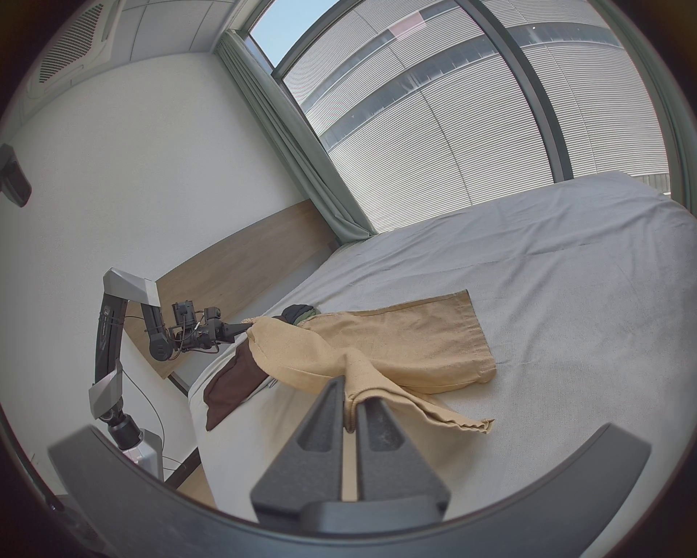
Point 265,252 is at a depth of 111.6 cm.
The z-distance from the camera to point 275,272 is 114.3 cm.
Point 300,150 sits 118.4 cm from the camera.
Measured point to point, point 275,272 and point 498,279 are 112.2 cm apart.
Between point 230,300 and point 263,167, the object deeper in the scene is point 263,167.
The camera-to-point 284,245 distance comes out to 122.4 cm.
